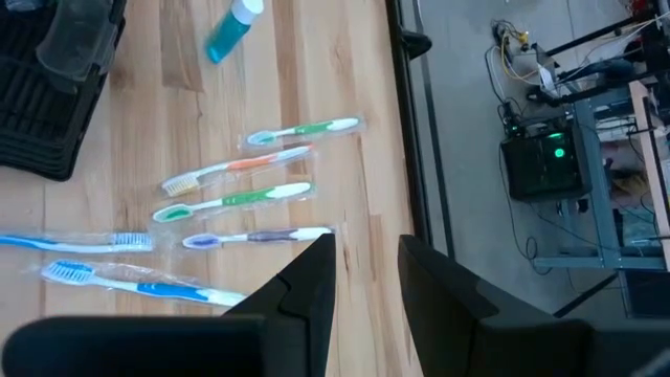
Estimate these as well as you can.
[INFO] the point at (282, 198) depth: 393 mm
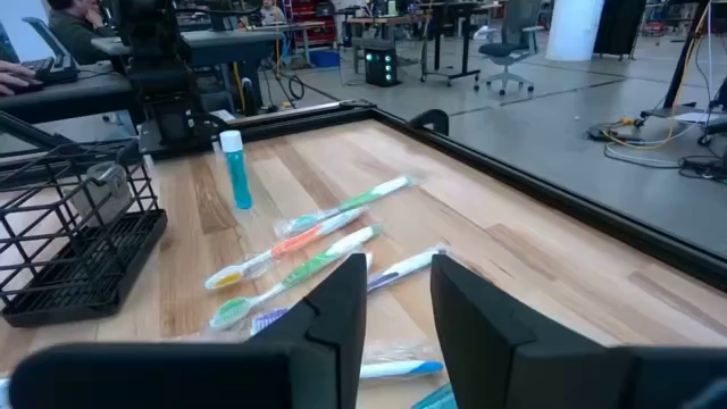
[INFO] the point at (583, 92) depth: 4192 mm
